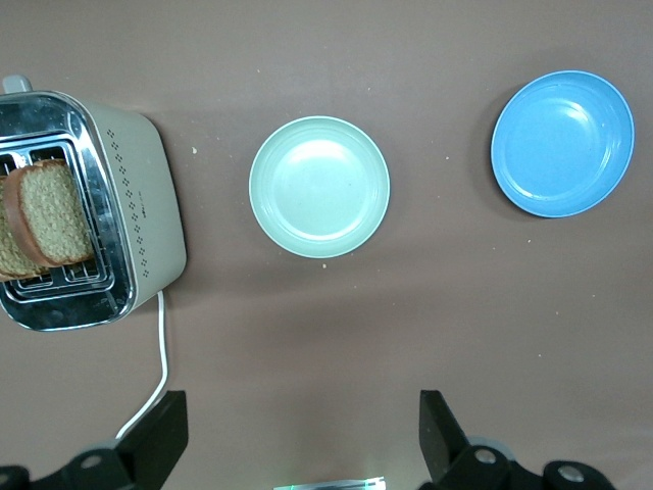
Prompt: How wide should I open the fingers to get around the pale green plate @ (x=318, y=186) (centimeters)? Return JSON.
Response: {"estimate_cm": 19.9}

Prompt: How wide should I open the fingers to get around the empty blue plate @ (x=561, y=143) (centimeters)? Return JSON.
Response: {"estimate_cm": 20.0}

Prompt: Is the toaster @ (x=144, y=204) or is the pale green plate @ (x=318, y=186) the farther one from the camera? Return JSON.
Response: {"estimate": "pale green plate"}

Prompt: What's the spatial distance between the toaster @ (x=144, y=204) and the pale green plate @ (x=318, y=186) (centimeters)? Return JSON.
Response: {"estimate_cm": 23.3}

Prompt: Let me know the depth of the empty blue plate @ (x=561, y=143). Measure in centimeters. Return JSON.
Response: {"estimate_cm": 55.8}

